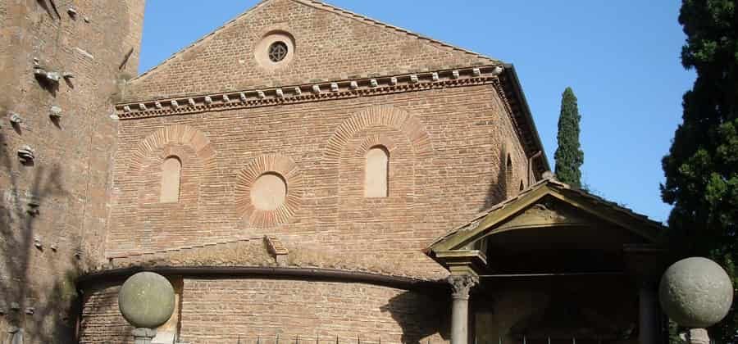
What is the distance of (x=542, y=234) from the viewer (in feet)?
43.8

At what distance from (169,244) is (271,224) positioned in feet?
7.81

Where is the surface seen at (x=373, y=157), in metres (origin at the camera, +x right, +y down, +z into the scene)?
(0.09, -0.30, 17.38)

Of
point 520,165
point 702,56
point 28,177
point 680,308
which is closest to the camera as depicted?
point 680,308

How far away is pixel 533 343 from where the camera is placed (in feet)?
51.0

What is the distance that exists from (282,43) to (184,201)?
4124 millimetres

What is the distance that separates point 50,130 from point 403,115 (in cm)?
729

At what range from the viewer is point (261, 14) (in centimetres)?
1916

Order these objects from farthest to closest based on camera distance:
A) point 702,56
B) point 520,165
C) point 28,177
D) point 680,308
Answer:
point 520,165, point 28,177, point 702,56, point 680,308

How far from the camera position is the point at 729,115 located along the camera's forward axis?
10641 mm

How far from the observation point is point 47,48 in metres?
17.6

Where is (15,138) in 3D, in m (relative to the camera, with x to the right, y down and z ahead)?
(-6.94, -0.67, 16.58)

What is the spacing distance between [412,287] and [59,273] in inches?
294

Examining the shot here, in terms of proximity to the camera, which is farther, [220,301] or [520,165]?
[520,165]

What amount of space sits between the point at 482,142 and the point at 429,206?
5.32ft

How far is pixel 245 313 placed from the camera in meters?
14.8

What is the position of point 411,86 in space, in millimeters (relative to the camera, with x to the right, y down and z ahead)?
(862, -1748, 17234)

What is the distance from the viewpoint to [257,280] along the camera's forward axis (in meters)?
14.9

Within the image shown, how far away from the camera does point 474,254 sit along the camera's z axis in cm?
1287

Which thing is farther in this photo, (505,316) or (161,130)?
(161,130)

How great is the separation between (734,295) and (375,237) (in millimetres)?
7766

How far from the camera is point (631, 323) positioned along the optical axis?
14.9 m

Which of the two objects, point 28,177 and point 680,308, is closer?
point 680,308
